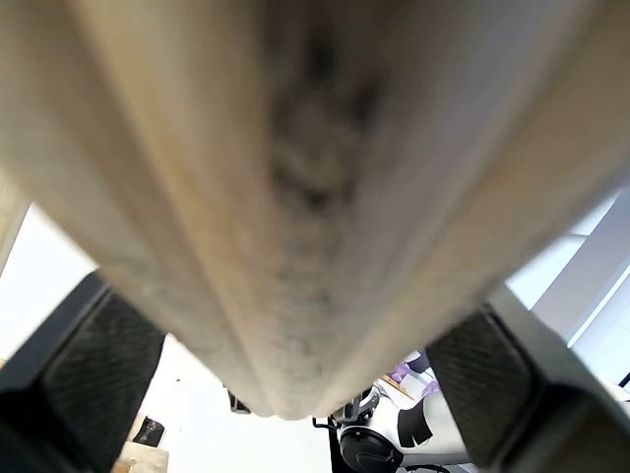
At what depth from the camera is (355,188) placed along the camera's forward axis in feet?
0.12

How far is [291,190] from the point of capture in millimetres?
37

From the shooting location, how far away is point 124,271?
0.168 ft

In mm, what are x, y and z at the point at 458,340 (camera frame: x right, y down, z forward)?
(30, 19, 63)

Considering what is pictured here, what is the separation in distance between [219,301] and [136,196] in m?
0.03

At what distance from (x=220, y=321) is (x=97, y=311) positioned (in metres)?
0.02

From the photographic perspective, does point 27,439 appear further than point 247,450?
No

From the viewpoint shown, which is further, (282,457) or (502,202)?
(282,457)

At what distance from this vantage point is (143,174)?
0.04 meters

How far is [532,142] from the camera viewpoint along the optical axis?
35 mm

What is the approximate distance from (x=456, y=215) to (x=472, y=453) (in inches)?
1.95

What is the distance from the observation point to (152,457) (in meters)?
0.29

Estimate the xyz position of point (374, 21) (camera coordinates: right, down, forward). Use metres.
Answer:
(0.006, -0.021, 0.028)

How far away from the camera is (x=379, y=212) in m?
0.04

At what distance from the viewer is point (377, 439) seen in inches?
14.18

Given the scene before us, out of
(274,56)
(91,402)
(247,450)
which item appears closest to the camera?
(274,56)

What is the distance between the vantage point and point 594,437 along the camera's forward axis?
0.132ft

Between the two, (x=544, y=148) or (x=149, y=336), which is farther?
(x=149, y=336)

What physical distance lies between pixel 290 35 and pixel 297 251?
26mm

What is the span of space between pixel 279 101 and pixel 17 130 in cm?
3.0

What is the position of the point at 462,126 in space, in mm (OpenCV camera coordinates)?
(17, -14, 34)

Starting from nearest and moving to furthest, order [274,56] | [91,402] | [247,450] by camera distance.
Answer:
[274,56] < [91,402] < [247,450]
